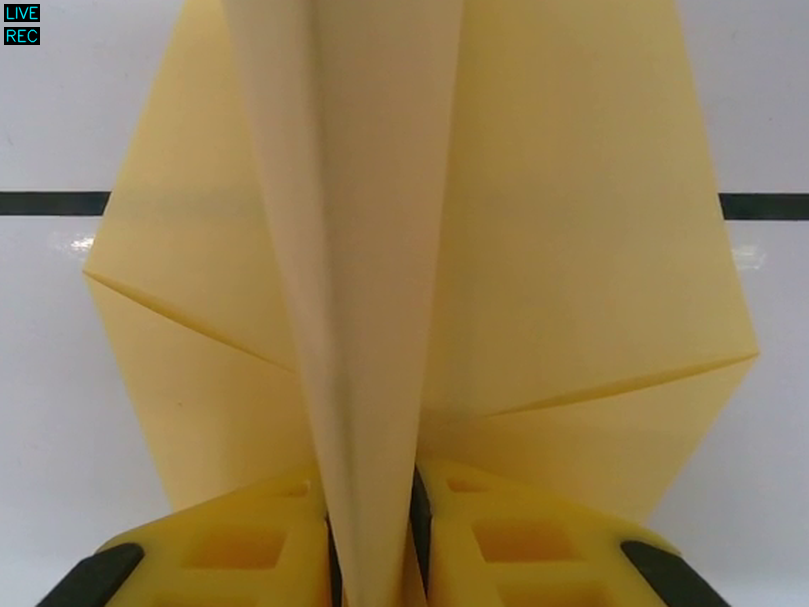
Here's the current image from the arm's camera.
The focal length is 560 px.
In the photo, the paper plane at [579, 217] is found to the right of the gripper.
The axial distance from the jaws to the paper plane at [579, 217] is 1.0 cm.
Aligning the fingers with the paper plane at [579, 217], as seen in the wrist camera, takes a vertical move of 4.4 cm up.
